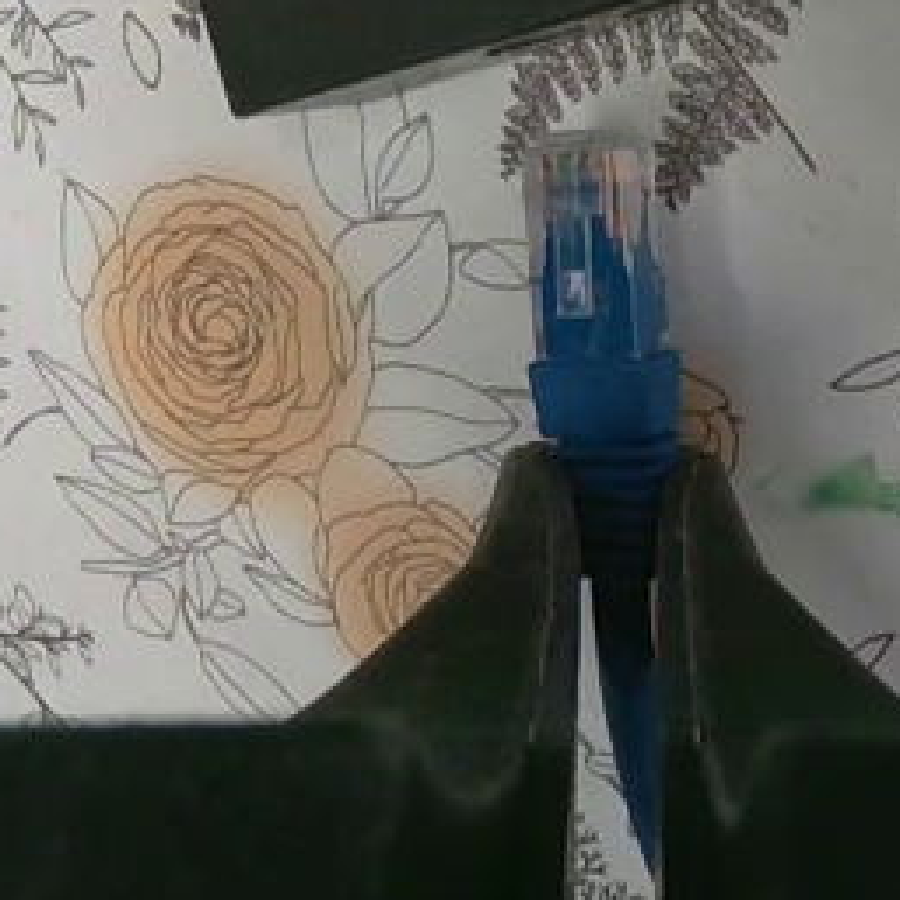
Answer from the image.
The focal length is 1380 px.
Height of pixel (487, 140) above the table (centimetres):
0
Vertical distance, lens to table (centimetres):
14
